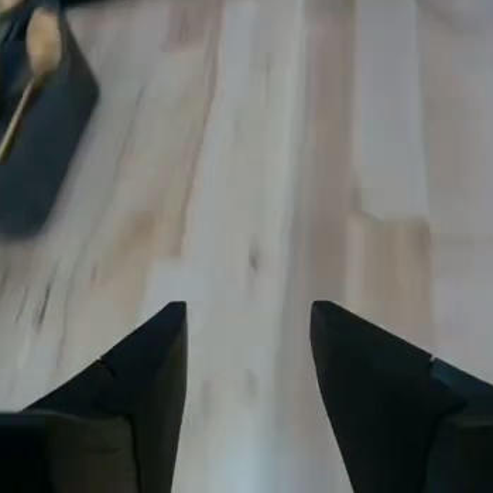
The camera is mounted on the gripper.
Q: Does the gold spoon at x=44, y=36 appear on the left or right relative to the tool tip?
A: left
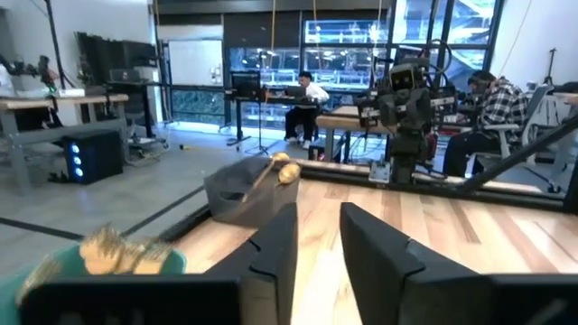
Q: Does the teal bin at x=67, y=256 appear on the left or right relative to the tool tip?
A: left
